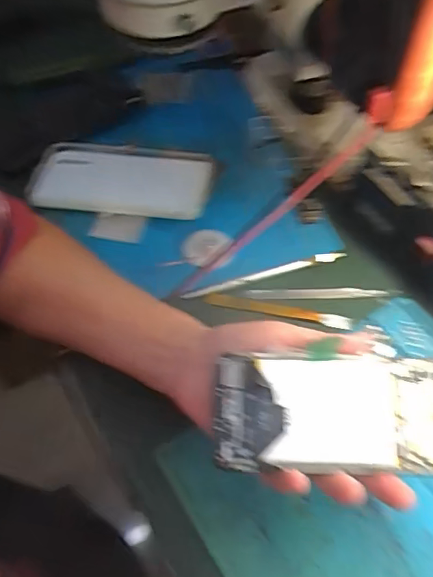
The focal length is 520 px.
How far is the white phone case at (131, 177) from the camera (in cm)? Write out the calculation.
Opposite edges: (32, 173), (211, 188)
Physical size: about 17.3 cm
Size in pixels = sqrt((211 - 32)^2 + (188 - 173)^2) = 180 px
Depth = focal length * physical size / size in pixels = 520 * 17.3 / 180 = 50.0 cm
